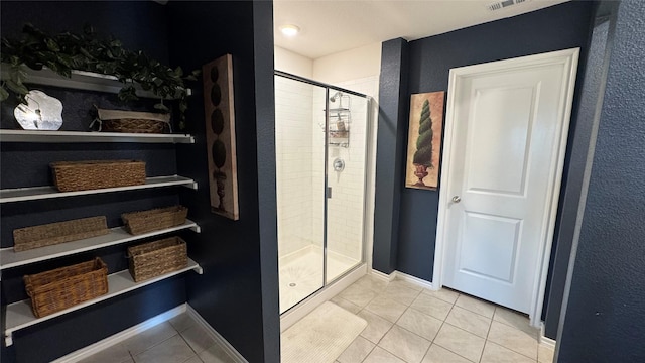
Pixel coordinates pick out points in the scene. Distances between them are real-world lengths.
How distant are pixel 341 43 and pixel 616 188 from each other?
234cm

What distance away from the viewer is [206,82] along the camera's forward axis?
1.54 metres

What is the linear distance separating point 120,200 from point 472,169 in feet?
8.97

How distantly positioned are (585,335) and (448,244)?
161cm

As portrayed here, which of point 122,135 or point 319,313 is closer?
point 122,135

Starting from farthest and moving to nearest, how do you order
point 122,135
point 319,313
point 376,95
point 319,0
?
point 376,95 > point 319,313 > point 319,0 > point 122,135

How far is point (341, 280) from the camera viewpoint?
8.31 ft

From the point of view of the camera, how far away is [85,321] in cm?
164

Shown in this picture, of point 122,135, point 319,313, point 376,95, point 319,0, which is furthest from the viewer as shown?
point 376,95

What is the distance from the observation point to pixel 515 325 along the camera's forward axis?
2.04 metres

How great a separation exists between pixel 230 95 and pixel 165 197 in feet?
3.53

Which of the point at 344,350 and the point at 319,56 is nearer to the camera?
the point at 344,350

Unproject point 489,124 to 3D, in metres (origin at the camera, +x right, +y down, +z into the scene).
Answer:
(1.38, -0.47, 2.12)

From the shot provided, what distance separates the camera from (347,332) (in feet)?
6.43

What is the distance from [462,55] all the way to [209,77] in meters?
2.02

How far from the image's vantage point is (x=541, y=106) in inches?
74.5

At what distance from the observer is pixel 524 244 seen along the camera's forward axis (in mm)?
2076

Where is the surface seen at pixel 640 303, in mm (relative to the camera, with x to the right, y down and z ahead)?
(968, 370, 780)

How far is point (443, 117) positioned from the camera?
2.29m

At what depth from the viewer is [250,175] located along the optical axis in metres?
1.38

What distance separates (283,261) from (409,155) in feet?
5.92

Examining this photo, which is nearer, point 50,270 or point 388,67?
point 50,270

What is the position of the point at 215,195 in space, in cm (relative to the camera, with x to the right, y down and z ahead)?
(-67, 8, 160)
